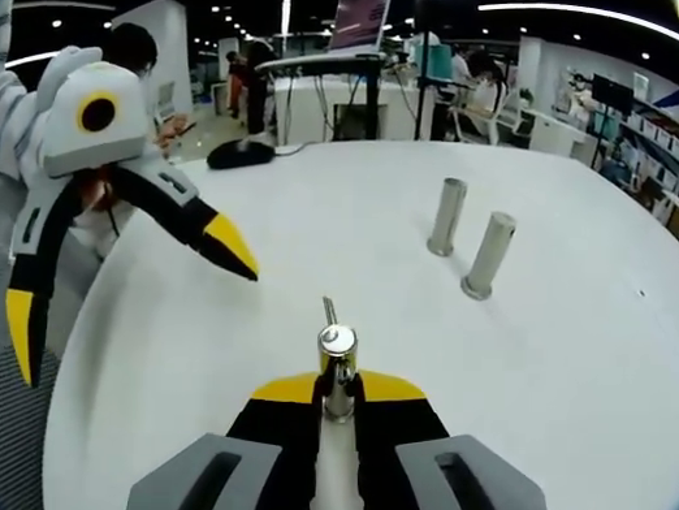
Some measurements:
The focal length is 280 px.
<question>The point at (349, 197) and the point at (402, 338): which is further from the camera?</question>
<answer>The point at (349, 197)</answer>
<question>How far off is the point at (509, 401) from whoever took this picture?</question>
<answer>About 123mm</answer>
<question>How far into the scene is the point at (407, 177), counting from the camera?</question>
<answer>About 359mm</answer>
<question>Which is the closer of the two, the point at (507, 121) or the point at (353, 258)?</question>
<answer>The point at (353, 258)</answer>
<question>How far back from the lens is the point at (307, 329)?</question>
<answer>About 168mm</answer>
<question>What's the length of the vector from the point at (507, 121) to the point at (509, 401)?</question>
<answer>About 3693mm</answer>
<question>How distant is the point at (307, 329) from the point at (349, 197)?</question>
<answer>About 183mm</answer>
